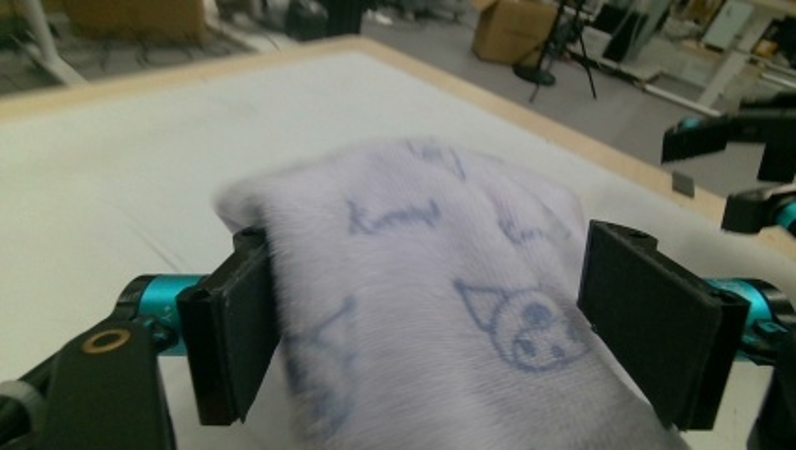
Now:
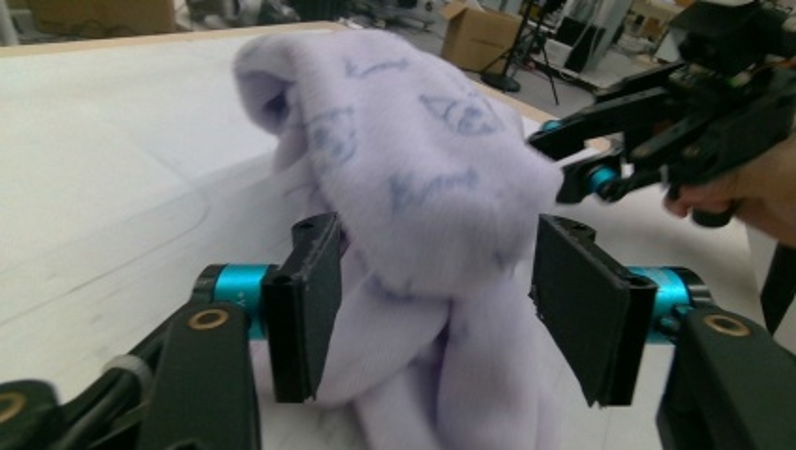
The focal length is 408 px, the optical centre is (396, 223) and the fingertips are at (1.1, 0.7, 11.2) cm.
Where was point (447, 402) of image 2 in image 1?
out of view
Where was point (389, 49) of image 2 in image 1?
[413, 181]
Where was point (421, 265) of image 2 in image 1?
out of view
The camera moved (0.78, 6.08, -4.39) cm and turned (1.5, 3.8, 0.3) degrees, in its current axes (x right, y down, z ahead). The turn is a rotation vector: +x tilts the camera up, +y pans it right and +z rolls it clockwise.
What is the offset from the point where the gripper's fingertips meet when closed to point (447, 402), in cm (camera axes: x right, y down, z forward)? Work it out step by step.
Same point in image 1: out of view, so can't triangulate
Depth ~ 13.5 cm
Right of the camera = (x - centre x) * depth / focal length = (447 - 396) * 13.5 / 408 = 1.7 cm
Down from the camera = (y - centre y) * depth / focal length = (402 - 223) * 13.5 / 408 = 5.9 cm
Offset = (right, down, depth) - fingertips = (1.7, 5.9, 13.5) - (1.1, 0.7, 11.2) = (0.6, 5.2, 2.3) cm
Would the fingertips close on that exact spot? no
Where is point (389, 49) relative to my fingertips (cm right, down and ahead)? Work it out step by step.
Same point in image 1: (413, 181)
Lens distortion: small
Without the rotation = (413, 181) rotated by (-1.5, -3.8, -0.3) degrees = (386, 192)
Shift in y = 192 - 49 = 143 px
Pixels from centre = 192 - 223 = -31 px
Depth = (focal length * move down - pixels from centre * move ahead) / shift = (408 * 6.08 - (-31) * (-4.39)) / 143 = (2480.64 - 136.09) / 143 = 2344.55 / 143 = 16.4 cm
Right of the camera = (x - centre x) * depth / focal length = (389 - 396) * 16.4 / 408 = -0.3 cm
Down from the camera = (y - centre y) * depth / focal length = (49 - 223) * 16.4 / 408 = -7.0 cm
Offset = (right, down, depth) - fingertips = (-0.3, -7.0, 16.4) - (1.1, 0.7, 11.2) = (-1.4, -7.7, 5.2) cm
Would the fingertips close on that exact spot? no
